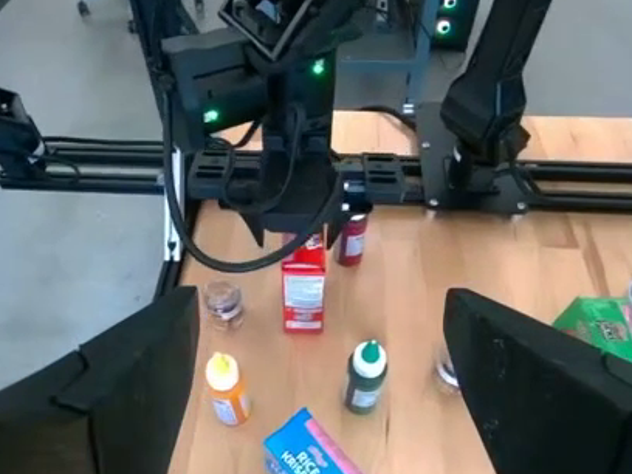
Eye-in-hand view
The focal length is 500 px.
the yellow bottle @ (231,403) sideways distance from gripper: 2.1 inches left.
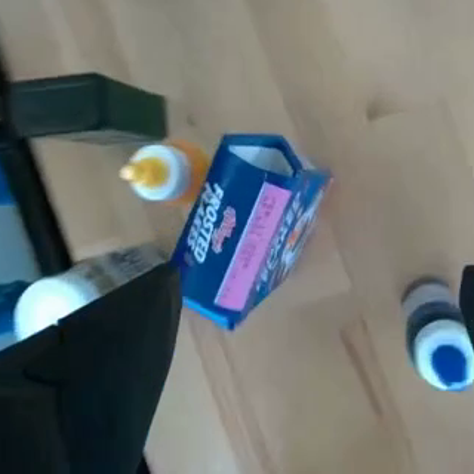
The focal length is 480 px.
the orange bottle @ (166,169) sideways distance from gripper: 2.6 inches left.
